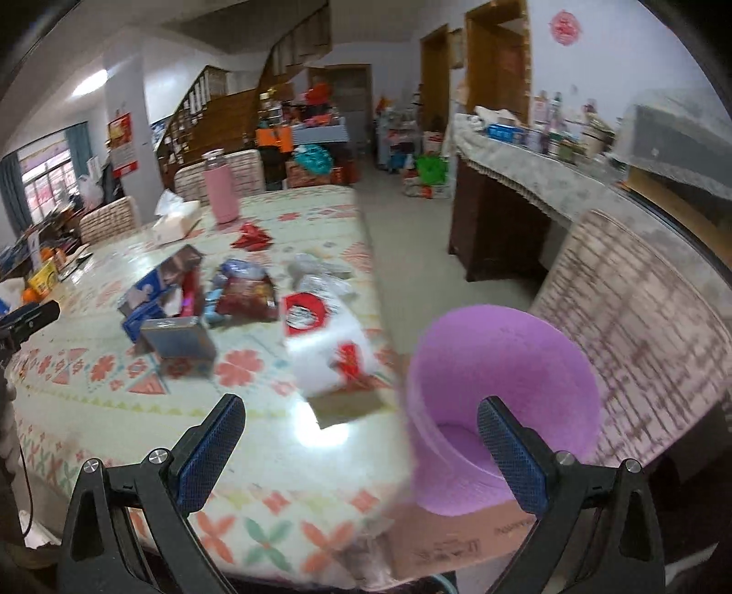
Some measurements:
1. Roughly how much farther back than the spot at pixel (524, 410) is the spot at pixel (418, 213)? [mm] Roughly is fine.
2206 millimeters.
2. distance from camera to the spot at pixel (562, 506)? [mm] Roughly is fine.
43 millimeters.
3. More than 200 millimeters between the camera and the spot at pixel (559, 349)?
Yes.
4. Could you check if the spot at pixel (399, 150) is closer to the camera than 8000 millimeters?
Yes.
